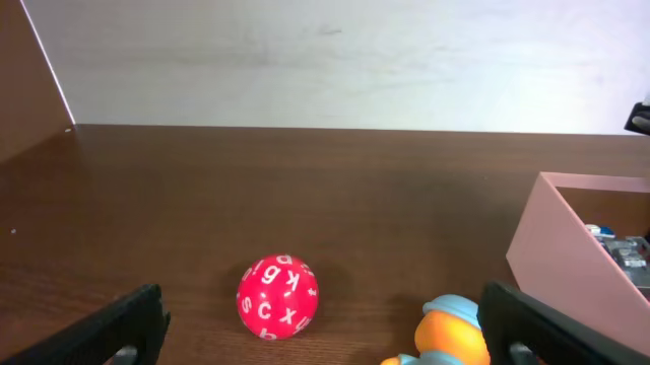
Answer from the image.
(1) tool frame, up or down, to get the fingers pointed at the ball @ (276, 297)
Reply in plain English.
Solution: You'd move down.
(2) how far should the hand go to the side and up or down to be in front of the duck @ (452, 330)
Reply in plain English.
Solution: Approximately 86 millimeters right and 115 millimeters down.
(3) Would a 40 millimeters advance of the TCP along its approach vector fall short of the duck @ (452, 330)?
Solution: Yep.
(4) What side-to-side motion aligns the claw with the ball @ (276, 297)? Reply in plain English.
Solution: Should be 35 millimeters left.
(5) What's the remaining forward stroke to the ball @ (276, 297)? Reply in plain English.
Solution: Still 105 millimeters.
